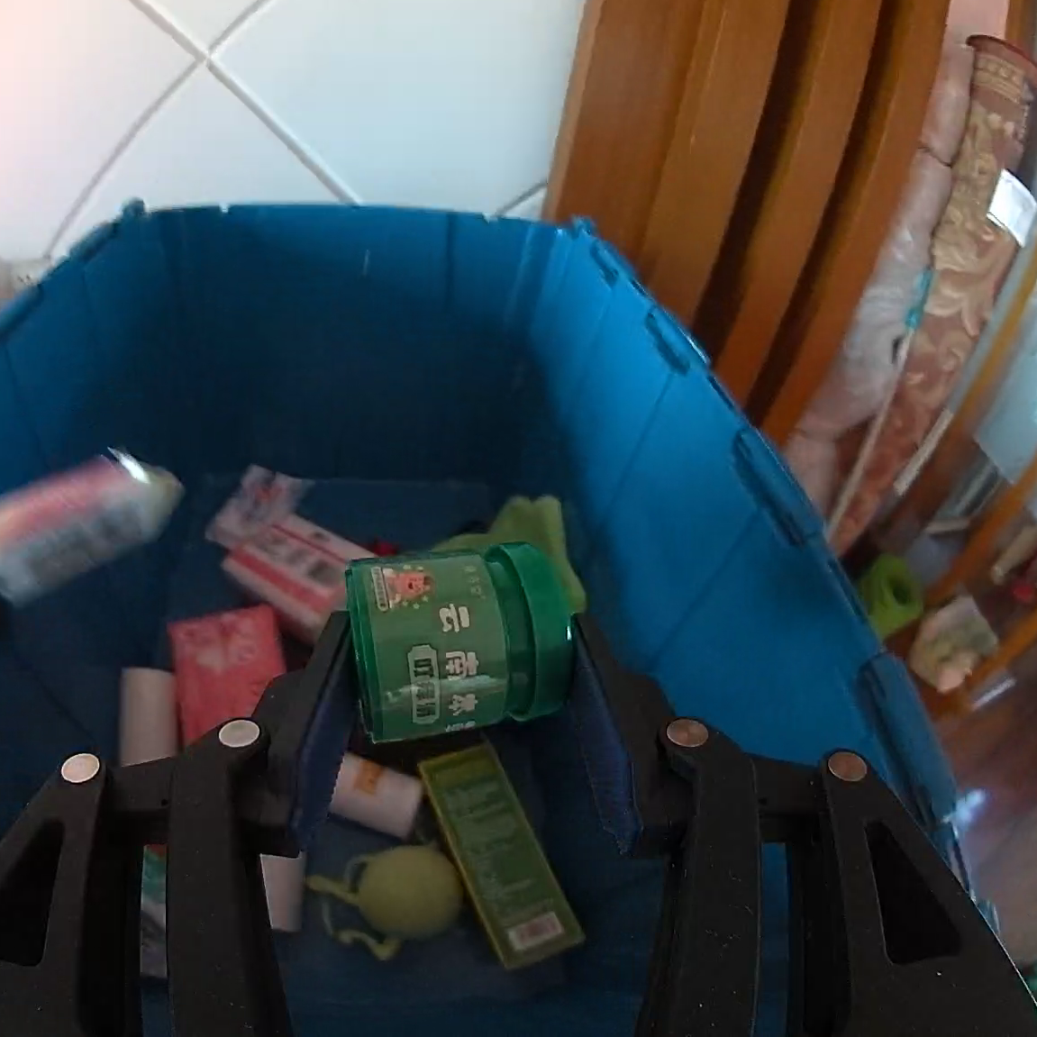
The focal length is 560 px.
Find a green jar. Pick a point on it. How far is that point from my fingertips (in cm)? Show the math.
Where the fingertips would meet: pixel (469, 632), depth: about 12.9 cm
Green jar: pixel (453, 646), depth: about 10.0 cm
Forward = object depth - fingertip depth = 10.0 - 12.9 = -2.9 cm
Right of the fingertips: about -0.3 cm
Down from the fingertips: about -0.6 cm
Straight-line distance = sqrt(forward^2 + right^2 + down^2) = sqrt((-2.9)^2 + (-0.3)^2 + (-0.6)^2) = 3.0 cm
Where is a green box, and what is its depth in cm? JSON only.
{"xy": [503, 849], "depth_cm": 29.0}
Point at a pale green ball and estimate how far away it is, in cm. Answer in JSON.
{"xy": [408, 894], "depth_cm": 26.8}
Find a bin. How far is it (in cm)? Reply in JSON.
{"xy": [386, 335], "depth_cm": 49.2}
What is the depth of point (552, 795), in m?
0.34
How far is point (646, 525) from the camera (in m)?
0.29
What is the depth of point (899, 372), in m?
0.72
